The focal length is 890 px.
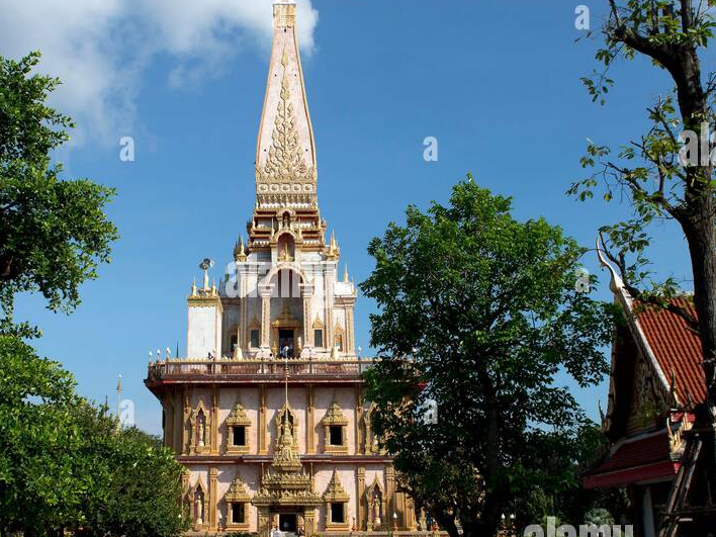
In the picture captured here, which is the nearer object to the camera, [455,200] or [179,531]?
[455,200]

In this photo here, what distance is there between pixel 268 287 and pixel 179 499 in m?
26.6

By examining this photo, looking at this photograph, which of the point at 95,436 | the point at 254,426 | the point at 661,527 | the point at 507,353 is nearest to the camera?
the point at 661,527

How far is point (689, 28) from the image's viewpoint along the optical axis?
13.2 m

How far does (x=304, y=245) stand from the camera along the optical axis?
61910mm

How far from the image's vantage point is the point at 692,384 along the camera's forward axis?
22.7 metres

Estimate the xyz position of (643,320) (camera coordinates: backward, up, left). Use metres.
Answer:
(-24.54, -1.42, -7.62)

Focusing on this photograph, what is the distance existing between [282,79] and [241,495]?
30004mm

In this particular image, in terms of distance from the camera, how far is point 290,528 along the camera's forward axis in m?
52.0

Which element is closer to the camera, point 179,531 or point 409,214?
point 409,214

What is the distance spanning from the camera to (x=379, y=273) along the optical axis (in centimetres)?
2491

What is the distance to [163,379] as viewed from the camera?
180 ft

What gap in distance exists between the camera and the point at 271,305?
2372 inches

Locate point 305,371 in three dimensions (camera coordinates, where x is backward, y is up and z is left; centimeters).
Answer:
(-5530, -649, 329)

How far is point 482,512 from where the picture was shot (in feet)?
79.5

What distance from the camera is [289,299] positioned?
2388 inches

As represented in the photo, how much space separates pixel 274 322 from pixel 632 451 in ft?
128

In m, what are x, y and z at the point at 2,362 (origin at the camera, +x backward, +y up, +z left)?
(-11.46, -1.25, 4.76)

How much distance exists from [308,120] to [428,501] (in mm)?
43709

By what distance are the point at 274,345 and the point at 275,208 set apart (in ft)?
31.5

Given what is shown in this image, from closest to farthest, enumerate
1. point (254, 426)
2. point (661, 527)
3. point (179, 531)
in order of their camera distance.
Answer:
point (661, 527)
point (179, 531)
point (254, 426)

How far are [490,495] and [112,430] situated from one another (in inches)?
438

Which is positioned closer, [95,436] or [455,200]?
[95,436]
